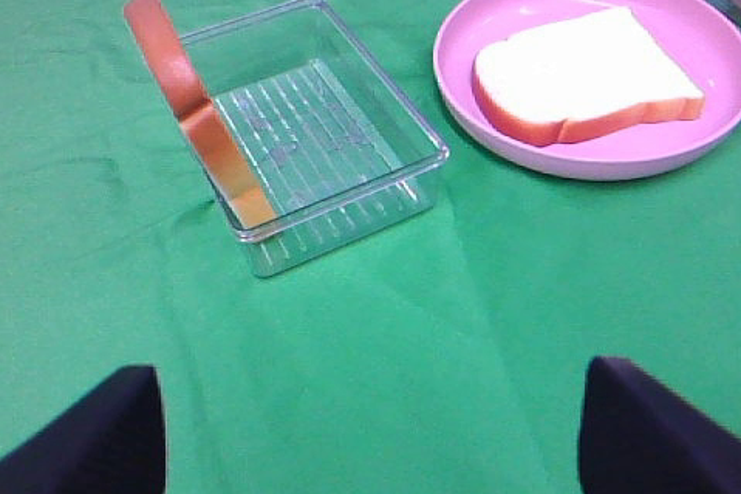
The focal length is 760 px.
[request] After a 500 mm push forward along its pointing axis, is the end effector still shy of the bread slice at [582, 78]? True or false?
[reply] False
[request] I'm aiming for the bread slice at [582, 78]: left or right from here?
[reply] Right
